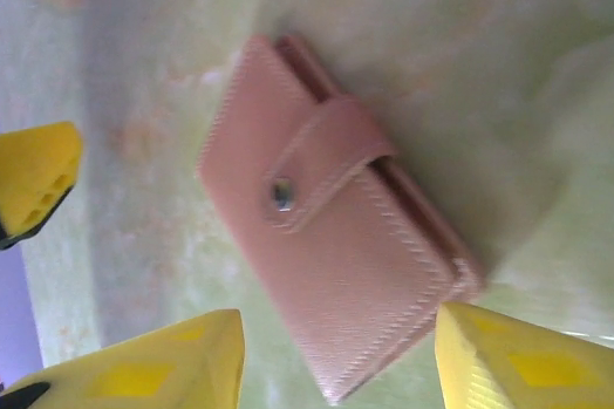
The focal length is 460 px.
1. How much space is there between your fingertips and the round metal snap near (284, 195)? A rough figure will do.
57mm
2. Along the approach direction, how far must the gripper still advance to reach the wallet near (354, 256)? A rough figure will do.
35mm
3. By how much, and which way, is the wallet near (354, 256) off to the side of the gripper? A rough figure will do.
5mm to the right
